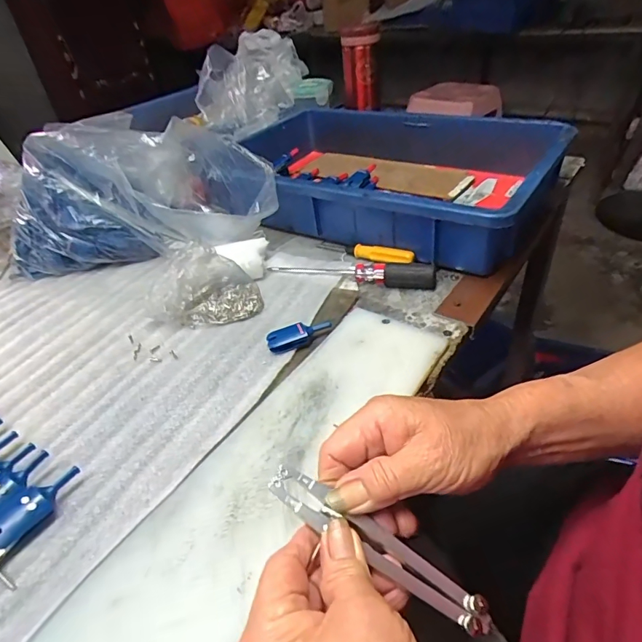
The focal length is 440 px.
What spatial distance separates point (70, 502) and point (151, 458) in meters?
0.06

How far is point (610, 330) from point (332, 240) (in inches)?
55.48

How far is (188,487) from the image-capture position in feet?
0.92

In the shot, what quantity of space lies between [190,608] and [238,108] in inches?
27.10

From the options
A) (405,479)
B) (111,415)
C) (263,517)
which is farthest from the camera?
(111,415)

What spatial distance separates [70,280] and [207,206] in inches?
7.37

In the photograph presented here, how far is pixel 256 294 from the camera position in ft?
1.43

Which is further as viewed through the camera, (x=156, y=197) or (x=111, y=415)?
(x=156, y=197)

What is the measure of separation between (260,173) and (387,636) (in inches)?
18.86

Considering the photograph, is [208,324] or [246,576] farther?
[208,324]

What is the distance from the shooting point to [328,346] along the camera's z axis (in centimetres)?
37.1

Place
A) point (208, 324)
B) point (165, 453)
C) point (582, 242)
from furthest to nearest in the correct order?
point (582, 242)
point (208, 324)
point (165, 453)

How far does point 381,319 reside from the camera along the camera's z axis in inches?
15.59

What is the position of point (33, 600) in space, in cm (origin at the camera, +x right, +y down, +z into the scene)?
(-15.7, 15.3, 23.9)

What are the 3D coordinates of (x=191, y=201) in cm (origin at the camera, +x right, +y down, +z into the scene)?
(-16.9, -15.6, 57.2)

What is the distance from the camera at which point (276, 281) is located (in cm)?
46.5

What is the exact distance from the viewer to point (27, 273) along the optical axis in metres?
0.53

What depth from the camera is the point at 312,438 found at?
298mm

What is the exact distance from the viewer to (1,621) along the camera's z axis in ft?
0.77

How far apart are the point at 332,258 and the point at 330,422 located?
0.24m

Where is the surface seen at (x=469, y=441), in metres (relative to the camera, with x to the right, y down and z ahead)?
(0.074, 0.060, 0.217)

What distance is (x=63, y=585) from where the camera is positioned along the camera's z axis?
0.795 feet
